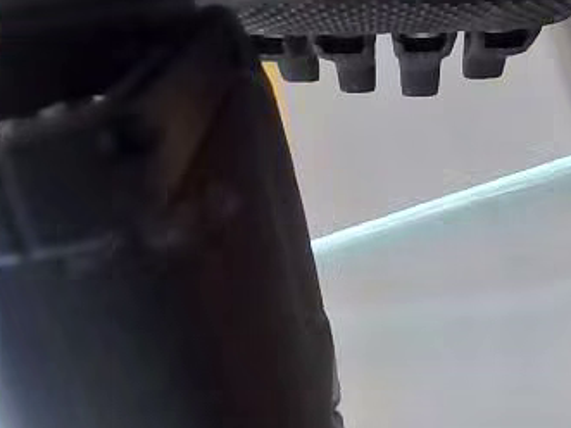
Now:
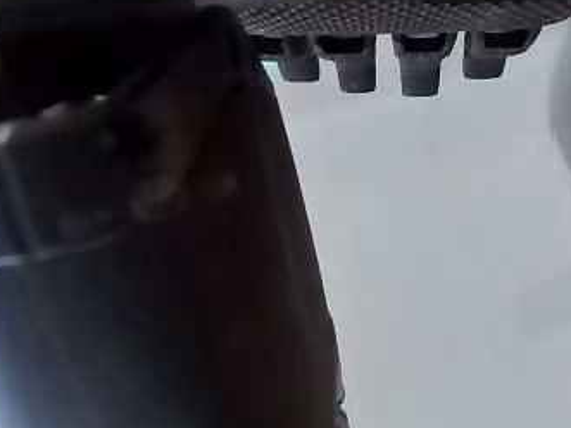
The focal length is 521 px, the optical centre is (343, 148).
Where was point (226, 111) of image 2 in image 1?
on the gripper
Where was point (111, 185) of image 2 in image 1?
on the gripper
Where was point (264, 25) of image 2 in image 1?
on the gripper
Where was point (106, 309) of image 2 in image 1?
on the gripper
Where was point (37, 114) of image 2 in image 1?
on the gripper
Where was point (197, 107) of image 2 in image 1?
on the gripper
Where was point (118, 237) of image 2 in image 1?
on the gripper
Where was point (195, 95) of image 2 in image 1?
on the gripper
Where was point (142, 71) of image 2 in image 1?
on the gripper
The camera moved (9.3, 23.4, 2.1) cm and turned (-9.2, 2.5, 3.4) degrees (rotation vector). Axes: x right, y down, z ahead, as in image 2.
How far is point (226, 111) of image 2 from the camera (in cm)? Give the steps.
Match in image 1: it moves with the camera, so can't triangulate
Depth ~ 7.4 cm
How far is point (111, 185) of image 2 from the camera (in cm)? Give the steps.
Match in image 1: it moves with the camera, so can't triangulate
Depth ~ 6.3 cm
